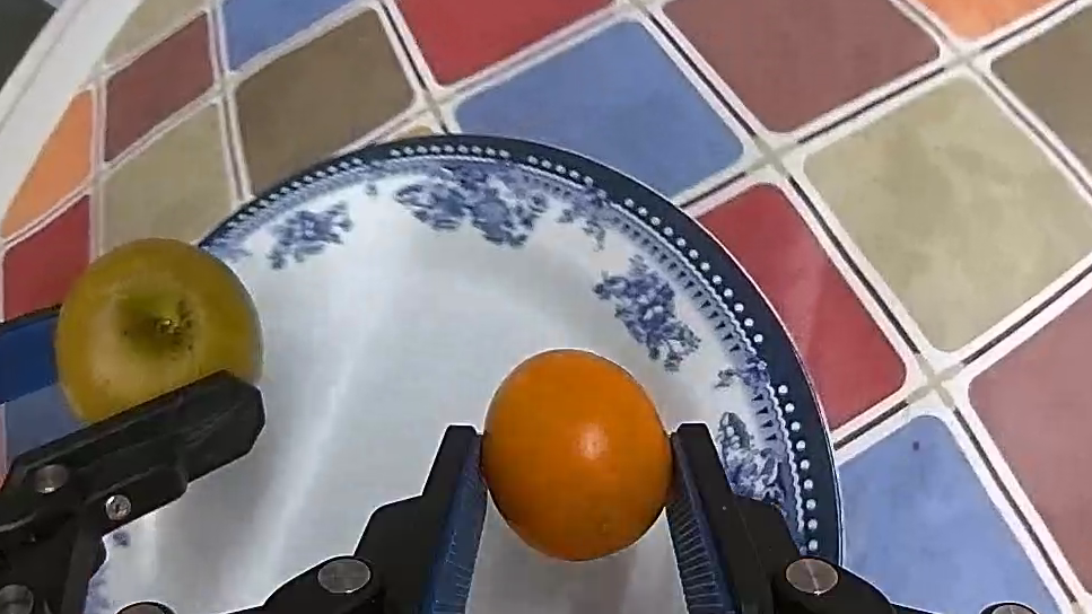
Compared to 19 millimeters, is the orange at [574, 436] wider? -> Yep.
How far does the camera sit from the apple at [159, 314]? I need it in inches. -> It's 5 inches away.
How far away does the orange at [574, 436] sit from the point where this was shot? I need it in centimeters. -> It's 10 centimeters away.
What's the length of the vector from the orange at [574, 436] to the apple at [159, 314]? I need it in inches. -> That's roughly 3 inches.
